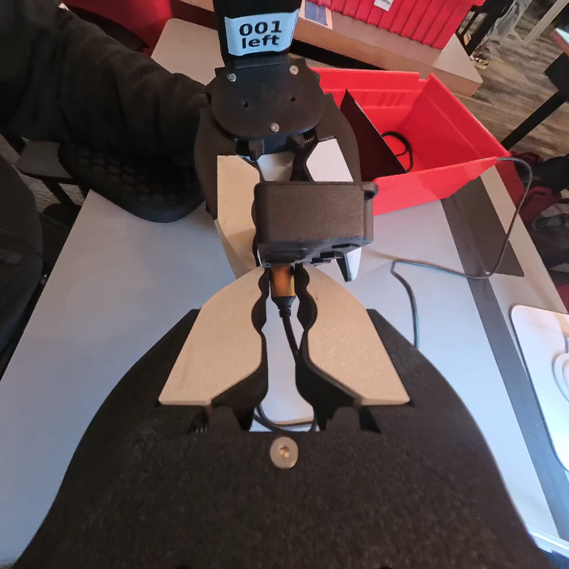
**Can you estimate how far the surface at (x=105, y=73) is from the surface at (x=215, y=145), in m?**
Approximately 0.210 m.

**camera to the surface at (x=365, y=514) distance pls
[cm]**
Roughly 4.2 cm from the viewpoint.

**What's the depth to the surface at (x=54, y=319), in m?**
About 0.233 m from the camera.

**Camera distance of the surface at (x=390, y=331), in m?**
0.085 m or so.

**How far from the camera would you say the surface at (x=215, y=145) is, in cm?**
14.9 cm, roughly.

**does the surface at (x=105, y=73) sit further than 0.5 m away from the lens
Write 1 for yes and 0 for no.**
0

